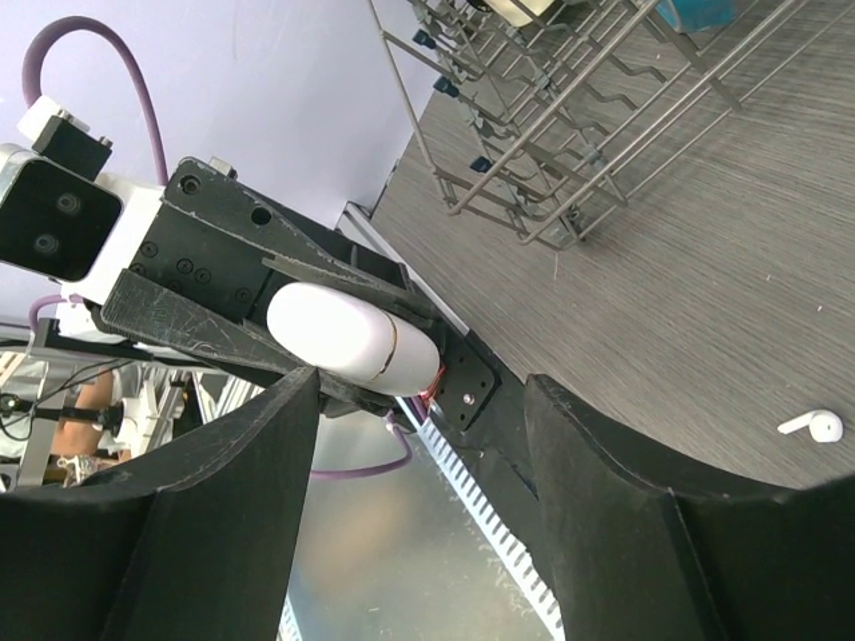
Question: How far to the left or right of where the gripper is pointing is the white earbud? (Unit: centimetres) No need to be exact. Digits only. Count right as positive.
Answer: 22

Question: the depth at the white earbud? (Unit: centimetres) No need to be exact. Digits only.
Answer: 28

